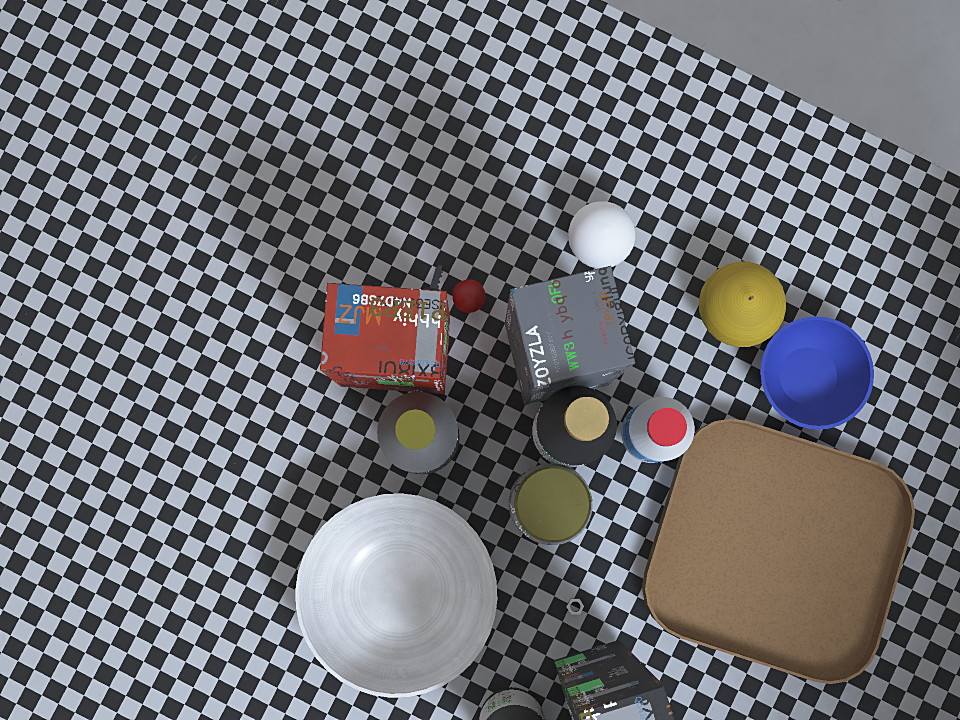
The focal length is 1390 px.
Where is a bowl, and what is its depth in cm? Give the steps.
Position in the image: (396, 595)
Edges: (390, 494), (402, 696)
Span in the image = sqrt((402 - 390)**2 + (696 - 494)**2) = 202 px
Physical span ~ 16.3 cm
Distance from the camera = focal length * physical span / span in the image = 1390 * 16.3 / 202 = 112.2 cm
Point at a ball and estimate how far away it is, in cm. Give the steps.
Position in the image: (601, 234)
Edges: (572, 220), (631, 249)
Span in the image = sqrt((631 - 572)**2 + (249 - 220)**2) = 66 px
Physical span ~ 5.5 cm
Distance from the camera = focal length * physical span / span in the image = 1390 * 5.5 / 66 = 115.8 cm
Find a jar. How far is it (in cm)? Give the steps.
Position in the image: (550, 504)
Edges: (509, 504), (592, 504)
Span in the image = 592 - 509 = 83 px
Physical span ~ 6.4 cm
Distance from the camera = focal length * physical span / span in the image = 1390 * 6.4 / 83 = 107.2 cm
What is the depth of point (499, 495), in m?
1.187
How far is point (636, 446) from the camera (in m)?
1.119
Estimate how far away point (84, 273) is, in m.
1.204
